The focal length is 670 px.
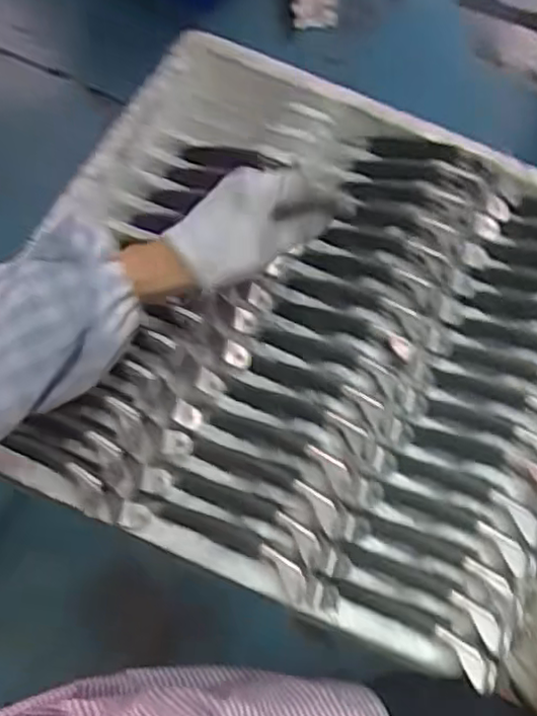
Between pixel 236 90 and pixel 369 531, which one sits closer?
pixel 369 531

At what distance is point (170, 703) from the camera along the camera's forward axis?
1.742 feet

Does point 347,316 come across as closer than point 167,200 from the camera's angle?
Yes

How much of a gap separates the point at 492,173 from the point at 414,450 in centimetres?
31.8

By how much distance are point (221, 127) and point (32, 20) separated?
162.7 centimetres

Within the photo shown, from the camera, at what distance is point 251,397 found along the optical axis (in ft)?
2.170

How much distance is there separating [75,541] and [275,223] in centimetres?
96.0

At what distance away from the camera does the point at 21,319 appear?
48.1 centimetres

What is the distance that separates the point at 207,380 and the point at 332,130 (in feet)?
1.117

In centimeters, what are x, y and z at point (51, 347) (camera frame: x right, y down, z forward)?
(-14.2, -0.3, 48.5)

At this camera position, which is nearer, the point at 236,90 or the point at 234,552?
the point at 234,552

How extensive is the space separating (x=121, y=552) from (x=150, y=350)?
0.739 m

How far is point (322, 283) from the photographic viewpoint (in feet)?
2.358

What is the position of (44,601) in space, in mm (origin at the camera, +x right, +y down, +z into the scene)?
(-420, 458, 1265)

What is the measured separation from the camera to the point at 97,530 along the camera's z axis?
1.280m

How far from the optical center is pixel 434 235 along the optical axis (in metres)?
0.699

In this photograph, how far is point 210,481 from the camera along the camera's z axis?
633 millimetres

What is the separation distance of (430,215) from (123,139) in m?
0.342

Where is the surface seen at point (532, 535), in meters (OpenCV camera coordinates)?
(0.233, 0.155, 0.553)

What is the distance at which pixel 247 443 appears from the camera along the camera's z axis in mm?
647

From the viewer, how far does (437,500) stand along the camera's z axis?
60.6 cm

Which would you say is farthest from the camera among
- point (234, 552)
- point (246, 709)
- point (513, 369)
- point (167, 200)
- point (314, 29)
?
point (314, 29)

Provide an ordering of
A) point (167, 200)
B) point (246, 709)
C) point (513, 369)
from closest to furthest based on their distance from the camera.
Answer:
point (246, 709) < point (513, 369) < point (167, 200)
